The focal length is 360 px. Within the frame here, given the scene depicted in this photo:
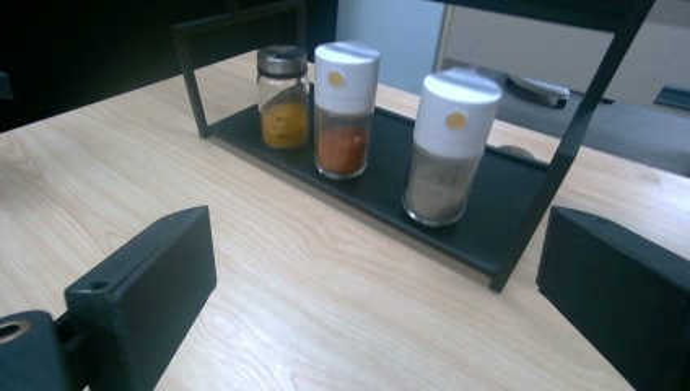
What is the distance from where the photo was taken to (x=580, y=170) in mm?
442

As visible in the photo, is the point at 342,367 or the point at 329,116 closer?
the point at 342,367

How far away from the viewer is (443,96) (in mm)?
264

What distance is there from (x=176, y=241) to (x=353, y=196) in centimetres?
29.7

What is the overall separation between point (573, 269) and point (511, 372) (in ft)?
0.655

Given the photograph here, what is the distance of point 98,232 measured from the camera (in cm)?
33.6

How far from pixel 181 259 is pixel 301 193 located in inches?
12.61

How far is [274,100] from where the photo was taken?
0.407 meters

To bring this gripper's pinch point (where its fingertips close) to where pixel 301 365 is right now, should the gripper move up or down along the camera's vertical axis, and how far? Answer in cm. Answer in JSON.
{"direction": "down", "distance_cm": 11.0}

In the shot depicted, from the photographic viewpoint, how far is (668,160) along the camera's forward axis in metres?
1.662

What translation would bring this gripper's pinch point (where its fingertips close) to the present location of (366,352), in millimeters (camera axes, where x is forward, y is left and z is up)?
(139, -7, -105)

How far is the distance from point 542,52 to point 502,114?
0.569 m

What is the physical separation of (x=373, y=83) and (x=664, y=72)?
4.728 ft

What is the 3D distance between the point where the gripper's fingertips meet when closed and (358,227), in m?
0.243

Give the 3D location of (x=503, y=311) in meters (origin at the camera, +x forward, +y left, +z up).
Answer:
(0.280, -0.126, -0.092)

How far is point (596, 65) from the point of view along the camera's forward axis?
4.458 feet

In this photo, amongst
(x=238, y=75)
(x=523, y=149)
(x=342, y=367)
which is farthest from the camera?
(x=238, y=75)

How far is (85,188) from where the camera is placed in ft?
1.268

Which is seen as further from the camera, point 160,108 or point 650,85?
point 650,85

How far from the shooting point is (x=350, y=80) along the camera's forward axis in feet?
1.066

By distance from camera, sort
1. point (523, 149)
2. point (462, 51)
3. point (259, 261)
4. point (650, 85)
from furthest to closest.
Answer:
point (462, 51)
point (650, 85)
point (523, 149)
point (259, 261)

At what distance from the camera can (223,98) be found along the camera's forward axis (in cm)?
58.1

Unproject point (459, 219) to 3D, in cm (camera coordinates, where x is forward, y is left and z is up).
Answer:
(35.3, -11.5, -2.3)

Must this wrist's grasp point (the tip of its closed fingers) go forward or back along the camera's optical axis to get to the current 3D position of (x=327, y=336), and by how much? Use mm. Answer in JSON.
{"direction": "forward", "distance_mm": 148}

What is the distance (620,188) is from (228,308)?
1.481ft

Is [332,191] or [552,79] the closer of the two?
[332,191]

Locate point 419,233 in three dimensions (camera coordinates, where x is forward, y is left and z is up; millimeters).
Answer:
(326, -68, -35)
